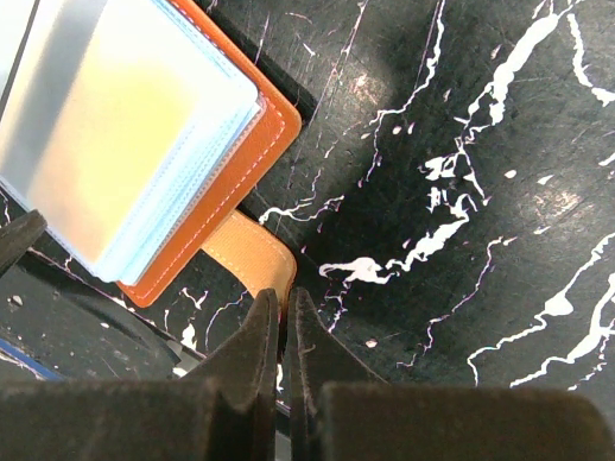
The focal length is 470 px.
Operator: What's the distance from my viewpoint to the spot at pixel (519, 152)?
[1] 12 cm
[2] 6 cm
Robot: 1
Operator: Need depth of the spot at pixel (441, 377) from the camera.
[1] 4 cm
[2] 6 cm
[3] 16 cm
[4] 10 cm
Robot: 3
Operator: Camera distance of the spot at pixel (99, 301)?
[1] 21 cm
[2] 11 cm
[3] 40 cm
Robot: 1
Operator: How far back from the lens is the spot at pixel (197, 298)?
[1] 60 cm
[2] 18 cm
[3] 40 cm
[4] 27 cm
Robot: 2
Operator: How far away from the viewer does the spot at pixel (436, 286) sit?
[1] 15 cm
[2] 9 cm
Robot: 1
Operator: Could you estimate how far the spot at pixel (236, 285) is from the camera?
[1] 38 cm
[2] 8 cm
[3] 17 cm
[4] 4 cm
Robot: 3
Operator: Where along the depth axis is the spot at pixel (406, 359), counting from the camera?
[1] 31 cm
[2] 16 cm
[3] 112 cm
[4] 59 cm
Robot: 2
